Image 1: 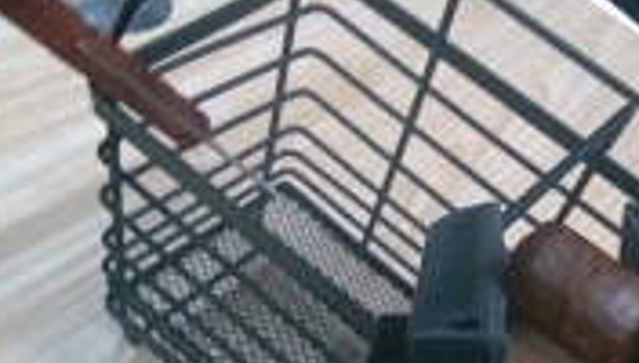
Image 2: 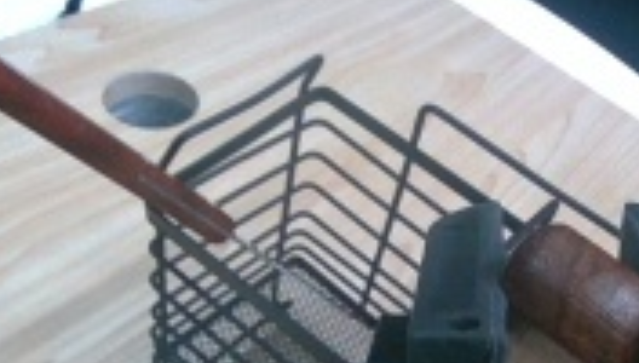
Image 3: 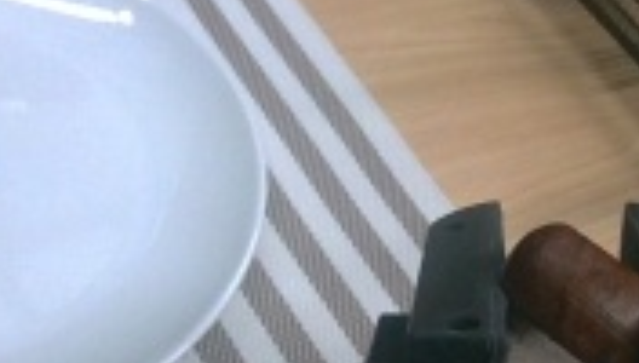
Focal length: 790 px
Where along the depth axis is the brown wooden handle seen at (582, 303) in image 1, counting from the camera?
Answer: It's about 8 centimeters away.
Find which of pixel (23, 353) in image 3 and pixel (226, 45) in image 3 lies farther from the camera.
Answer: Pixel (226, 45) in image 3.
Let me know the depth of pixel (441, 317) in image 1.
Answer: Close to 8 centimeters.
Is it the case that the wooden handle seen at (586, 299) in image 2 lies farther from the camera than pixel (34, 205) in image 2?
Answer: no
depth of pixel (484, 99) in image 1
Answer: It's roughly 41 centimeters from the lens.
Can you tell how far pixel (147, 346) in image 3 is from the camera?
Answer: It's roughly 23 centimeters from the lens.
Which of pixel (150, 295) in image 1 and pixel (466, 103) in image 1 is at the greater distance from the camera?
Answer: I think pixel (466, 103) in image 1.
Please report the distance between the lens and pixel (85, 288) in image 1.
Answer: Approximately 30 centimeters.
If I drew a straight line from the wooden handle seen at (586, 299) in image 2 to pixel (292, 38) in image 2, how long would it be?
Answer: 46 centimeters
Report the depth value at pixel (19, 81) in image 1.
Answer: Depth: 36 centimeters.
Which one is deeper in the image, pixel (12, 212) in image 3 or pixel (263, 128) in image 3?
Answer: Farther: pixel (263, 128) in image 3
